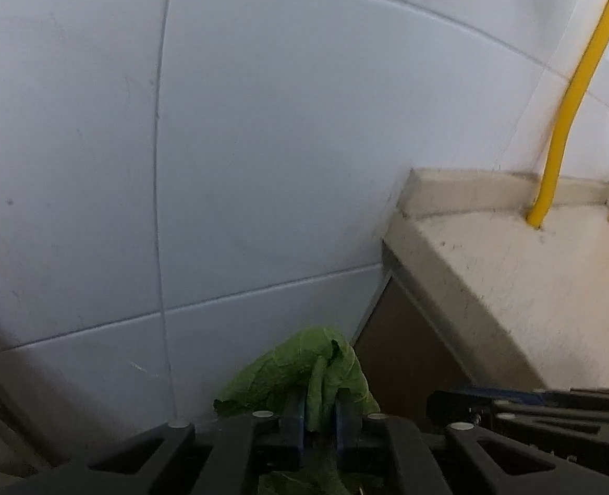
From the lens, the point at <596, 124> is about 41 centimetres away.
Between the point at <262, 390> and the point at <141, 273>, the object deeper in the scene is the point at <141, 273>.
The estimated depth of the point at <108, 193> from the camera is 21 centimetres.
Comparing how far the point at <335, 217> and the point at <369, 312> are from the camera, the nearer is the point at <335, 217>.
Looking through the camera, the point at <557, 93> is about 33 centimetres away.
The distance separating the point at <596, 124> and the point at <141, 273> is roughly 58 centimetres.
